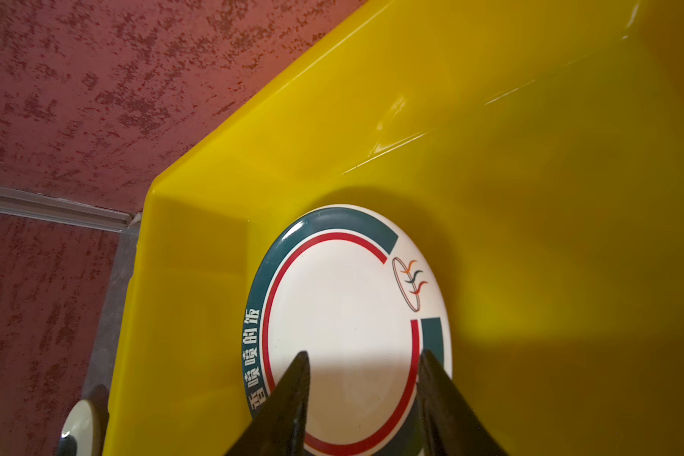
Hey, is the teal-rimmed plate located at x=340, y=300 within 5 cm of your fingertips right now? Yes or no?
No.
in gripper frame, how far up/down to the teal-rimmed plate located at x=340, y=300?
4.6 cm down.
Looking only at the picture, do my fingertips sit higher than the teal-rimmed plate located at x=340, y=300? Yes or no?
No.
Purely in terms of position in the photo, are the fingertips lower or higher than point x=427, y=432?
Higher.
